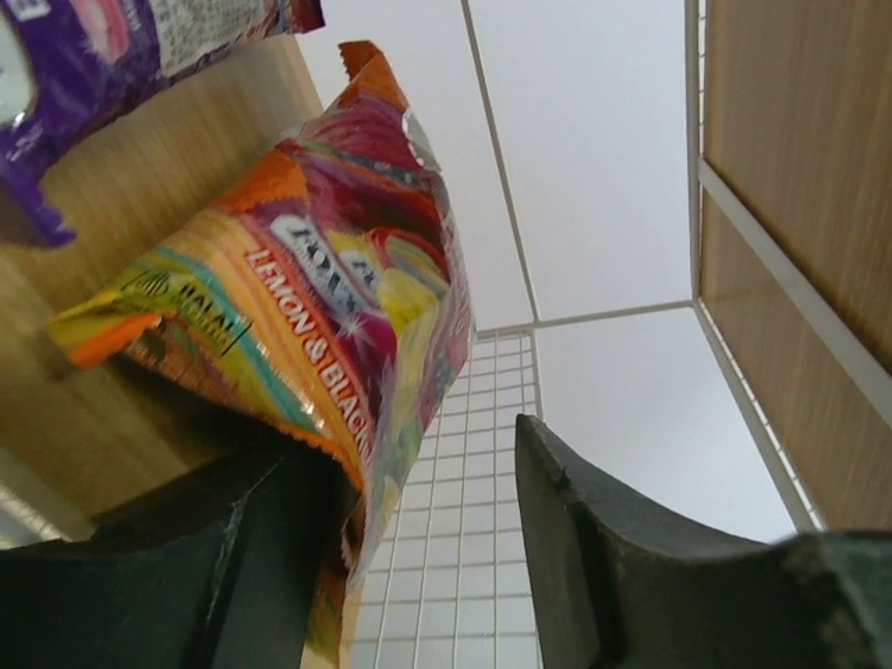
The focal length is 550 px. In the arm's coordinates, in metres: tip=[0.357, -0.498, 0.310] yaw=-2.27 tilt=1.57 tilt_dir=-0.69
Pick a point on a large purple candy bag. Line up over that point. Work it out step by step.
Large purple candy bag: pixel (81, 62)
Spot straight below the gripper: (424, 428)
Error right in the image ≈ -0.105 m
Error up in the image ≈ 0.002 m
Image right, in the arm's axes = (cos(yaw), sin(yaw)) = (cos(-2.27), sin(-2.27)) = (-0.644, -0.765)
Image up, in the arm's axes = (-sin(yaw), cos(yaw)) = (0.765, -0.644)
Move = error right * image right + error up * image up = -0.105 * (-0.644, -0.765) + 0.002 * (0.765, -0.644) = (0.069, 0.079) m
New position = tip + move = (0.357, -0.498) + (0.069, 0.079) = (0.426, -0.419) m
Length of the move = sqrt(0.069^2 + 0.079^2) = 0.105 m
Already lined up (within 0.02 m)? 0.105 >= 0.02, so no
